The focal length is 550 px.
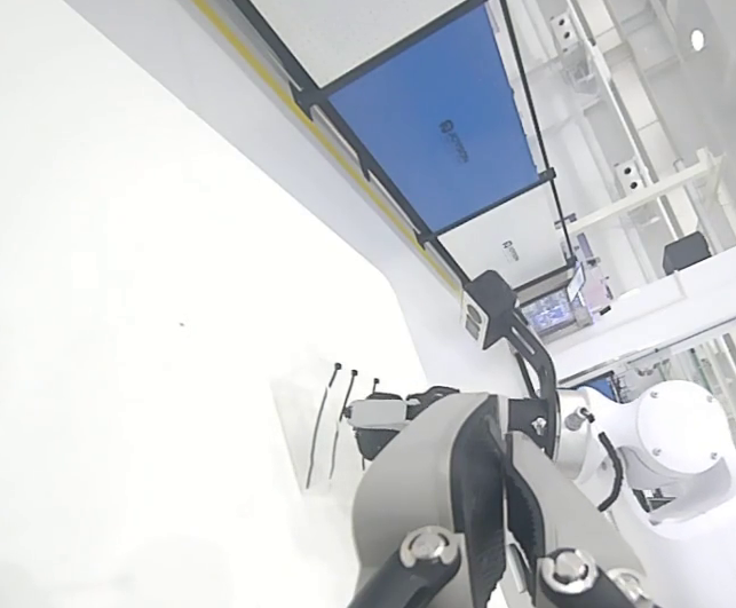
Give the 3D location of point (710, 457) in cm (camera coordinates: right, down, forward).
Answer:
(24.2, 10.4, 33.5)

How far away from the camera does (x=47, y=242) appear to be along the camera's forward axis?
318 millimetres

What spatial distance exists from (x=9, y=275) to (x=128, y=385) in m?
0.072

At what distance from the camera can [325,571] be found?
1.280ft

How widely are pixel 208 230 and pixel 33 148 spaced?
0.132 metres

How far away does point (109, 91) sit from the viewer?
0.419 m

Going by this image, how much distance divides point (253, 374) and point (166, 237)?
4.20 inches

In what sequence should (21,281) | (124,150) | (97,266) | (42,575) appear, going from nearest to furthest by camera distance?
(42,575)
(21,281)
(97,266)
(124,150)

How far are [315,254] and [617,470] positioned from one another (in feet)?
1.274

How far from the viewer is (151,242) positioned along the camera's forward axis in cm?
39.0

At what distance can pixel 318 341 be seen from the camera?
546 millimetres

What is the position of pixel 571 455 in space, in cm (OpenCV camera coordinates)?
(14.8, 10.9, 37.1)

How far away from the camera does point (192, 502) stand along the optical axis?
0.317m

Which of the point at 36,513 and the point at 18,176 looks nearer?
the point at 36,513

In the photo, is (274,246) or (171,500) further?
(274,246)

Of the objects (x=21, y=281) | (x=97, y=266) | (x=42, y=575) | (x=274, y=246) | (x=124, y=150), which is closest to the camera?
(x=42, y=575)

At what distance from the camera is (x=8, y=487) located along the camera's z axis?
0.236 m

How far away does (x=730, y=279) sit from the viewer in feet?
7.210

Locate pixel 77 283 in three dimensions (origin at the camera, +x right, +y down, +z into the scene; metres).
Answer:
(-0.148, -0.008, 0.322)

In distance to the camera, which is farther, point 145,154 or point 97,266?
point 145,154

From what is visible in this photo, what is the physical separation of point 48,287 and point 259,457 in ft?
0.520

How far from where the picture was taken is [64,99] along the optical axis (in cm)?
37.7

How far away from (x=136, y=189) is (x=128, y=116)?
0.058m
